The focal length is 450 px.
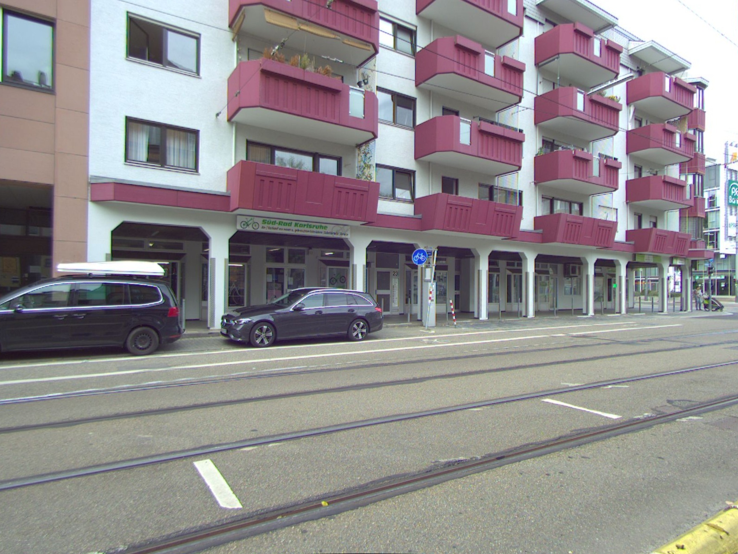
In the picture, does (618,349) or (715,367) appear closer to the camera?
(715,367)

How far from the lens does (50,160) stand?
11.4m

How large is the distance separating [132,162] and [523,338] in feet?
38.4

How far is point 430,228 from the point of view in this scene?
59.1 ft

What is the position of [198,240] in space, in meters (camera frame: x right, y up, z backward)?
(-6.48, 1.35, -17.22)

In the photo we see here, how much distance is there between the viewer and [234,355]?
9432 mm

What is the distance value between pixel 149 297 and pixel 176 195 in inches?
135

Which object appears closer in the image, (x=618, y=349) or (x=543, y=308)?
(x=618, y=349)

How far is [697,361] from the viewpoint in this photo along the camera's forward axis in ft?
29.3

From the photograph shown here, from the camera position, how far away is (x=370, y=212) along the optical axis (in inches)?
598

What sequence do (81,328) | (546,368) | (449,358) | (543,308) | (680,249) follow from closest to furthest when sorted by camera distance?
1. (546,368)
2. (449,358)
3. (81,328)
4. (543,308)
5. (680,249)

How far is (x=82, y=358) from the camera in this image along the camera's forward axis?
30.3ft

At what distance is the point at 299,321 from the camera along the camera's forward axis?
1214 centimetres

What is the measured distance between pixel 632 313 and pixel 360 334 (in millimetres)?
17950

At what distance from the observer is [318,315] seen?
1241cm

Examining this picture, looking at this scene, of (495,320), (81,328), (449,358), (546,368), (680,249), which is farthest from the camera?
(680,249)

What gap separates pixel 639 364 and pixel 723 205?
267ft

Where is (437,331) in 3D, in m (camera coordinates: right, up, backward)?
(2.20, -1.69, -14.63)

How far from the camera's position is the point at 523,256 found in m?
21.7

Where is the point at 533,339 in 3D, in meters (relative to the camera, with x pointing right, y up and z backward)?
(4.49, -1.64, -12.43)

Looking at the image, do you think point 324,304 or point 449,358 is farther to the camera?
point 324,304

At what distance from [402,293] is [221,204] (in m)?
11.4

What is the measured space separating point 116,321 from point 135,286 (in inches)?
34.8
